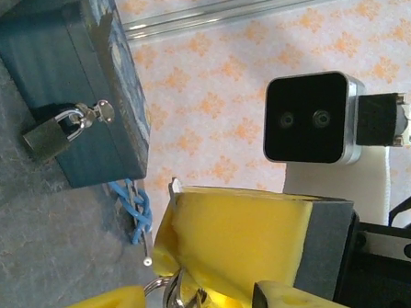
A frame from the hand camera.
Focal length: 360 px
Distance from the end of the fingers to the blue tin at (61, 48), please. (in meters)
0.245
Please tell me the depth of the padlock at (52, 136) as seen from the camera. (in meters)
0.294
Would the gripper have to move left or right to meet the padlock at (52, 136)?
left
